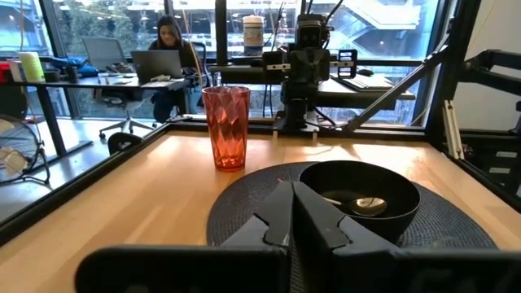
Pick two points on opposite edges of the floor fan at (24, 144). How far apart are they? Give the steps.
True span ≈ 50.0 cm
Opposite edges: (24, 124), (24, 180)
Apparent span = 180 - 124 = 56 px
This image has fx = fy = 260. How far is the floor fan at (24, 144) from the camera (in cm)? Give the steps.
Depth = focal length * true span / apparent span = 260 * 50.0 / 56 = 232.1 cm
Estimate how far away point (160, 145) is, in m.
0.676
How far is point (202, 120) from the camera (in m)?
0.832
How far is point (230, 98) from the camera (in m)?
0.481
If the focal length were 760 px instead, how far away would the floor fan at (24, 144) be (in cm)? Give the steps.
Depth = focal length * true span / apparent span = 760 * 50.0 / 56 = 678.6 cm
